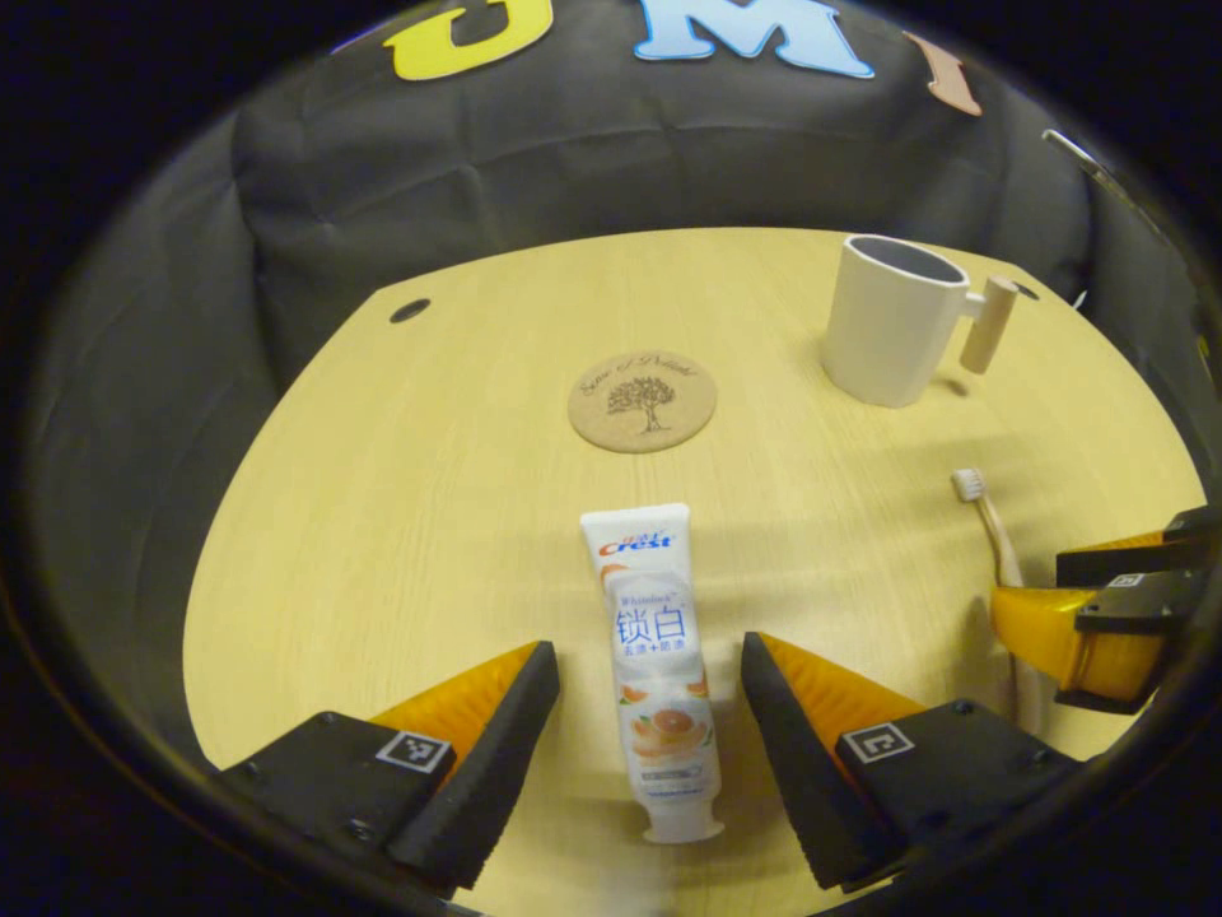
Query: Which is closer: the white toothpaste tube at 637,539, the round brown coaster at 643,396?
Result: white toothpaste tube
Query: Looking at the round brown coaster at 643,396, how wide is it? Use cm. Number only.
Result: 9.1
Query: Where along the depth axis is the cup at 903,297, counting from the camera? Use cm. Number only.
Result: 16.4
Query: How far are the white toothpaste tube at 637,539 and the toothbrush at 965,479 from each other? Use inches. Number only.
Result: 7.5
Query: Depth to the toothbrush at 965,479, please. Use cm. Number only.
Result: 17.7
